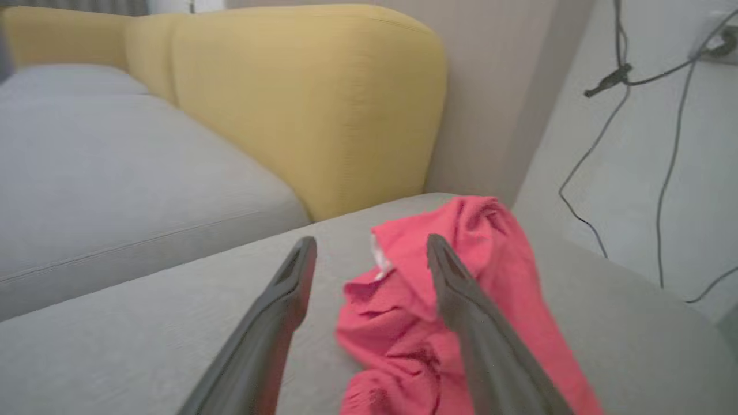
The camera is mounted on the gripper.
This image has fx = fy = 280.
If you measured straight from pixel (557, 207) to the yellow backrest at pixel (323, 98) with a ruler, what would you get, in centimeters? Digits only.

67.7

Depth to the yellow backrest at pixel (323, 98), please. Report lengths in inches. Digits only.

19.8

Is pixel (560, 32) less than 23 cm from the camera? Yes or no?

No

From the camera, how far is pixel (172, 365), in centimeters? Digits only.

19.6

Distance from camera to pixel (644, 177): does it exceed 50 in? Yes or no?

No

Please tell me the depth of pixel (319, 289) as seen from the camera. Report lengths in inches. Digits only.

11.2

